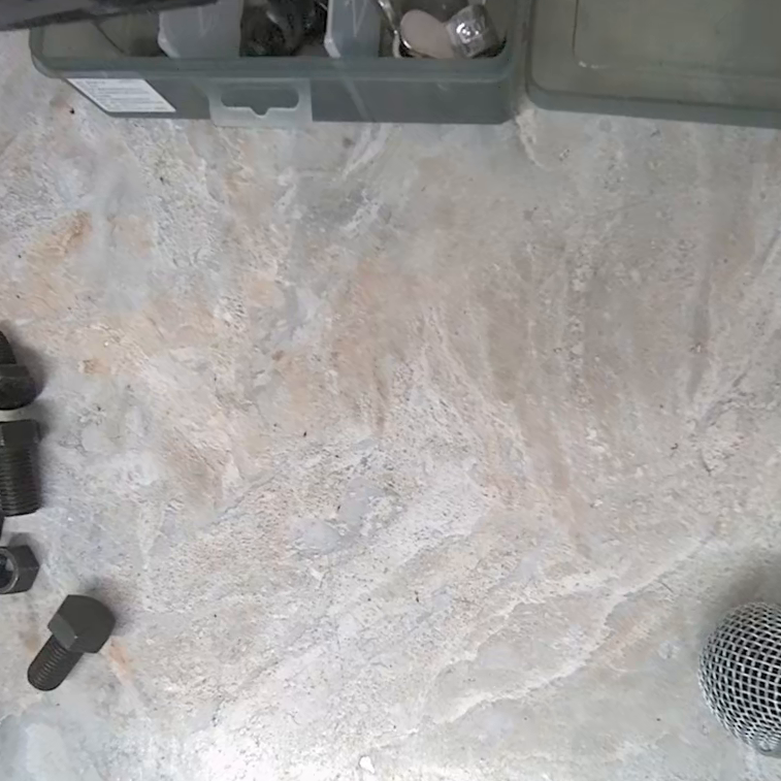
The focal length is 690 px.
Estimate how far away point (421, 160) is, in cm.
30.7
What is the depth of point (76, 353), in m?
0.332
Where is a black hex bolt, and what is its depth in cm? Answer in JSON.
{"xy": [83, 625], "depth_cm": 30.8}
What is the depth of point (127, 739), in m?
0.322
